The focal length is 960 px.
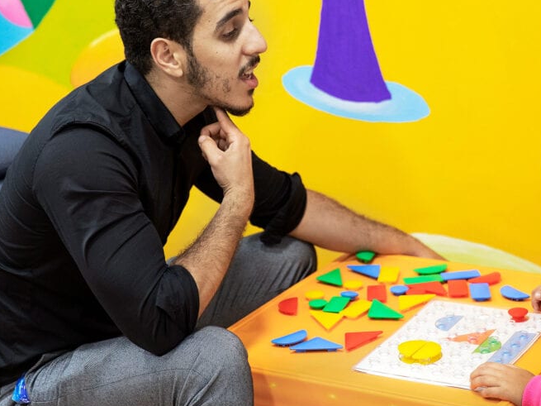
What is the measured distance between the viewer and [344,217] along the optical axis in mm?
2003

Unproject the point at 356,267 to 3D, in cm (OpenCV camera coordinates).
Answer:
(17, 13, 192)

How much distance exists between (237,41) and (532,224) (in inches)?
30.5

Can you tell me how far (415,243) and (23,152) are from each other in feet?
2.74

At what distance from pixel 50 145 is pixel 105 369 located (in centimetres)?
37

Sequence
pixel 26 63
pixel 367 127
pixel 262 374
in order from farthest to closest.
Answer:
pixel 26 63 > pixel 367 127 > pixel 262 374

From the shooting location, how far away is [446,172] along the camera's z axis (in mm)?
2107

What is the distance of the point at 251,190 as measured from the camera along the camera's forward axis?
1689 mm

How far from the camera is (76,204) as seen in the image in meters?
1.49

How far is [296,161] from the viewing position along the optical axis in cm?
234

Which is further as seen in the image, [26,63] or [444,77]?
[26,63]

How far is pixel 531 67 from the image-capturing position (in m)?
1.93

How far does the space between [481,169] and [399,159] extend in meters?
0.20

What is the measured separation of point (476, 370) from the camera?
4.62 ft

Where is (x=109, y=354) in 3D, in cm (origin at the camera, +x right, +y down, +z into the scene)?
(-26, 24, 157)

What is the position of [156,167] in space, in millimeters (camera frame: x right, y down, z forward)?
(-196, -61, 1667)

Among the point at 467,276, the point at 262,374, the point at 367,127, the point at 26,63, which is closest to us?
the point at 262,374

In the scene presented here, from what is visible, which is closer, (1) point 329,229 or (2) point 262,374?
(2) point 262,374

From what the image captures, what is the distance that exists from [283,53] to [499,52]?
0.54 m

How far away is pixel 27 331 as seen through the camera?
5.35 feet

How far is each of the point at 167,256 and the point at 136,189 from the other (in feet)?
3.43

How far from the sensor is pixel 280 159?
7.74 feet
